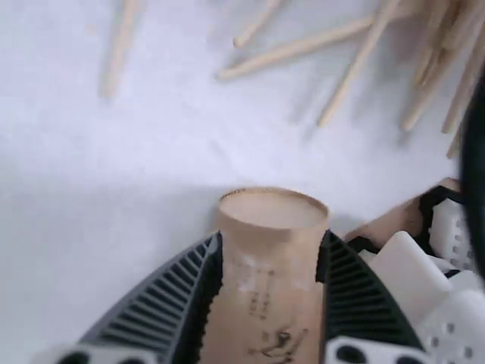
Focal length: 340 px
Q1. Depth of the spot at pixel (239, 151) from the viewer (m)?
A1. ~0.18 m

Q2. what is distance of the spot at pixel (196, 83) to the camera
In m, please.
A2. ~0.16 m

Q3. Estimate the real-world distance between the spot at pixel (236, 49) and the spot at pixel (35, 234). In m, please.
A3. ~0.15 m

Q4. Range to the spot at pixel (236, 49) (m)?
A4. ~0.15 m

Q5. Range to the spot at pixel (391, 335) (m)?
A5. ~0.08 m

